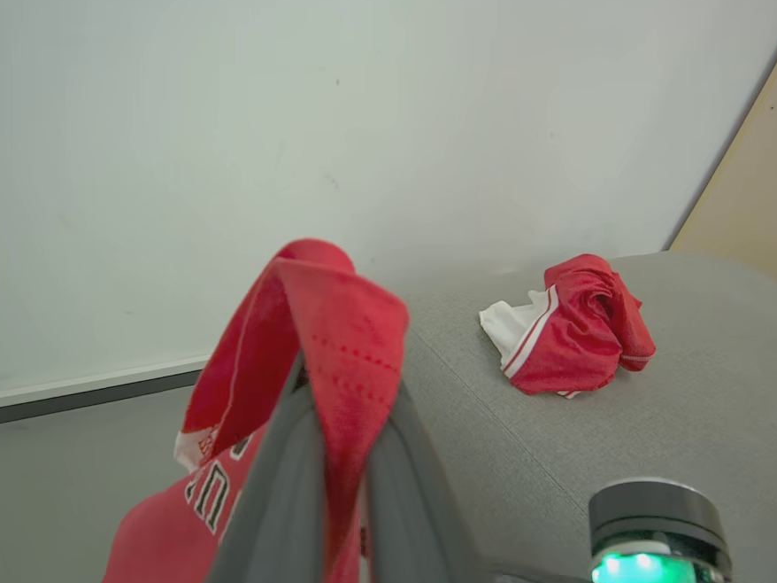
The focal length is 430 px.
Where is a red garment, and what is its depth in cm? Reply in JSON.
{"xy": [586, 338], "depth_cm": 49.9}
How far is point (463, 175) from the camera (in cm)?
92.4
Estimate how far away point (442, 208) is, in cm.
95.1
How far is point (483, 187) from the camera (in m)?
0.973
